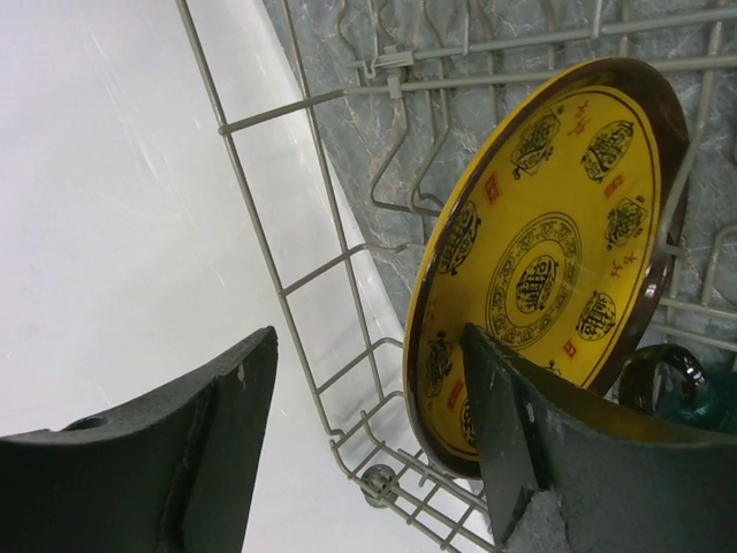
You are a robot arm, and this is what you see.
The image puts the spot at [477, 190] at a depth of 131 millimetres.
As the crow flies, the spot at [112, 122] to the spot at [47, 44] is 49 millimetres.
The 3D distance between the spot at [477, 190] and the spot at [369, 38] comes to 172 millimetres.
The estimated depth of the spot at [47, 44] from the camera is 254 millimetres.
